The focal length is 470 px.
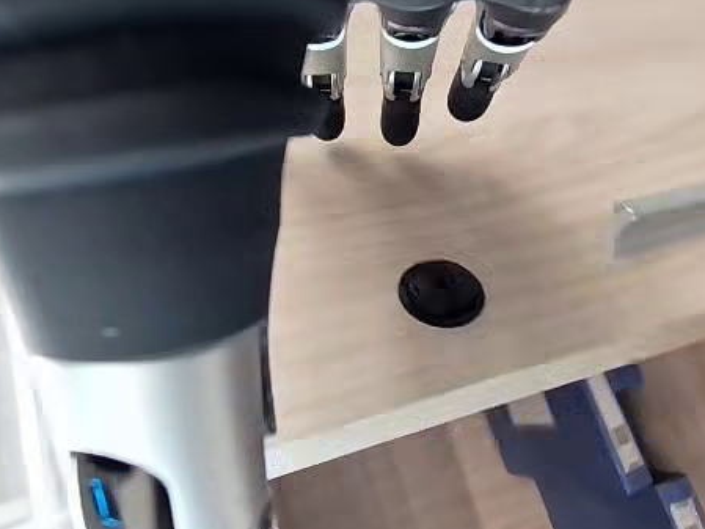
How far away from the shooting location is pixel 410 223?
0.17 metres

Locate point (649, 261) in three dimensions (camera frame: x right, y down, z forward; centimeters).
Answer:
(10.3, -0.1, 17.0)

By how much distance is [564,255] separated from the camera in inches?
6.66

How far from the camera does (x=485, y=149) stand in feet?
0.61

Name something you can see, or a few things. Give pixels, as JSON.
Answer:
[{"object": "door", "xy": [594, 96]}]

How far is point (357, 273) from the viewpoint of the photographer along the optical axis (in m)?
0.15

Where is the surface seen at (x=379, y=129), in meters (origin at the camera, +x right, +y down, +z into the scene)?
(0.010, -0.054, 0.189)

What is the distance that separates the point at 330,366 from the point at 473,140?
105 millimetres

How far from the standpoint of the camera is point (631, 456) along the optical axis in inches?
19.33

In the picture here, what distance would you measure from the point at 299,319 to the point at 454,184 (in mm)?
78

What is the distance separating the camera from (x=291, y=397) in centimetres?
13.8

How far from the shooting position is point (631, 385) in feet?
1.67

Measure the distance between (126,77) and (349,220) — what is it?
0.13 m

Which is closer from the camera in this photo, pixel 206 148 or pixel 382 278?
pixel 206 148

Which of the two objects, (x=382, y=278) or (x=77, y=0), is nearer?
(x=77, y=0)

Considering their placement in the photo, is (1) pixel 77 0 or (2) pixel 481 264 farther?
(2) pixel 481 264

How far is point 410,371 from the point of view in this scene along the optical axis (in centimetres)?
14.4
